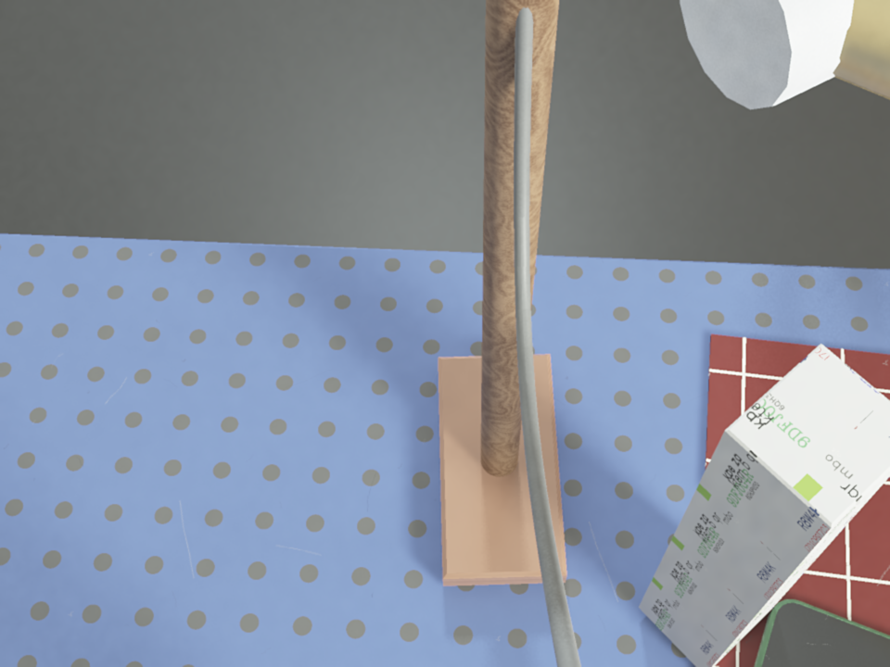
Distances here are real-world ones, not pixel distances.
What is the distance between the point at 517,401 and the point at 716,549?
104 millimetres

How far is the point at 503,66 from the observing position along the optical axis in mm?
279

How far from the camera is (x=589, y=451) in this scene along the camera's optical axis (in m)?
0.544

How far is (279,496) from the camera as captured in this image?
0.536 metres

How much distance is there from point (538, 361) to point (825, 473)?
0.788 ft

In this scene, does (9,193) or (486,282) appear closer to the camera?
(486,282)

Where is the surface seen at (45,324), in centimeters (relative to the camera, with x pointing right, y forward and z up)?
(-21.0, 58.5, 0.5)

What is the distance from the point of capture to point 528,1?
0.848 feet

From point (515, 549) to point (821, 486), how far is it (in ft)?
0.683

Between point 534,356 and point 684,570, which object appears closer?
point 684,570

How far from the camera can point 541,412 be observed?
0.538 metres

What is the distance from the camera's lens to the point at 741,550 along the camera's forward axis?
37.4 cm

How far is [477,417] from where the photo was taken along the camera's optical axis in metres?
0.537

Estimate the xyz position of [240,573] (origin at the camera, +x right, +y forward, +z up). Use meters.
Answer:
(-0.095, 0.518, -0.112)

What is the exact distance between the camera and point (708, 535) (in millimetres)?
388

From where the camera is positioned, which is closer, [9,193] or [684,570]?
[684,570]
